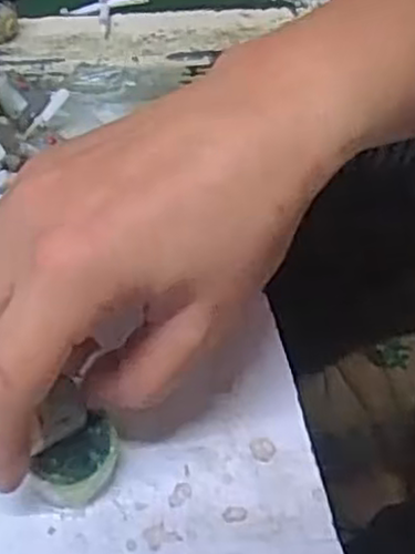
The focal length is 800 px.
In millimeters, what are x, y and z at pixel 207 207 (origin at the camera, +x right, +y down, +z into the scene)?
(0, -19, 224)

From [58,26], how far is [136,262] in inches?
9.13

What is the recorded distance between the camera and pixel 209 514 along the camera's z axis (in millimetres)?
283

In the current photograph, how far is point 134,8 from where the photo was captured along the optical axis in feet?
1.359

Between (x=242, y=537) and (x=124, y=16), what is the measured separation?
0.262 metres

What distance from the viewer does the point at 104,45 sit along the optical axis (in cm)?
39.6

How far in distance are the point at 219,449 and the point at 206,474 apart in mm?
10

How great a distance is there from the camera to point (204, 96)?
241 millimetres

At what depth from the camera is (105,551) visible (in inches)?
10.66

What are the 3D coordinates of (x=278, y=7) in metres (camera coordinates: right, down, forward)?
(0.041, -0.150, 0.439)

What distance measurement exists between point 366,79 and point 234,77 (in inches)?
1.58

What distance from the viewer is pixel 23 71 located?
383mm

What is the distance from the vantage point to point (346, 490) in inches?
36.63

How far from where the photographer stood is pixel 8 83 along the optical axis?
36.3 centimetres

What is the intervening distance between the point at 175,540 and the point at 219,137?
0.132 m

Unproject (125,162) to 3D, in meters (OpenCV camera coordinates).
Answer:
(-0.023, -0.033, 0.227)

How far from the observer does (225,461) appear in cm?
29.5
